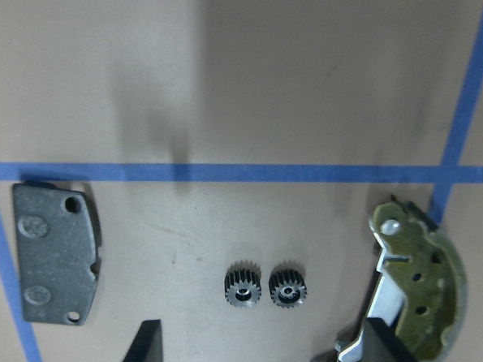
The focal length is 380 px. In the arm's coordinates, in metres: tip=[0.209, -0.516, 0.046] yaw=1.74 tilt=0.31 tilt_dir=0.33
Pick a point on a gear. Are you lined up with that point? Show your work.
Gear: at (287, 286)
Where the gripper would land: (247, 251)
Error right in the image ≈ 0.022 m
Error up in the image ≈ -0.019 m
Image right, in the arm's axes = (cos(yaw), sin(yaw)) = (cos(1.74), sin(1.74)) = (-0.168, 0.986)
Image up, in the arm's axes = (-sin(yaw), cos(yaw)) = (-0.986, -0.168)
Move = error right × image right + error up × image up = 0.022 × (-0.168, 0.986) + (-0.019) × (-0.986, -0.168) = (0.015, 0.025) m
Target = tip + move = (0.209, -0.516) + (0.015, 0.025) = (0.224, -0.491) m
Length of the move = √(0.015² + 0.025²) = 0.029 m
Lined up (within 0.02 m)? 0.029 ≥ 0.02, so no
